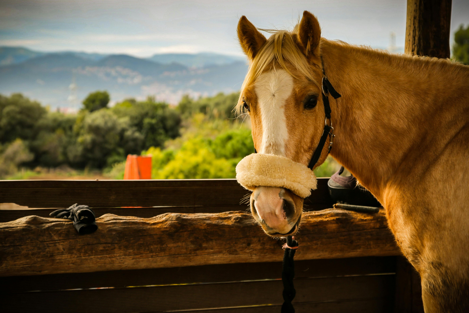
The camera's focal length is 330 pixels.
**Question:** In this picture, how far from the camera is the black glove?
**Answer:** 40.4in

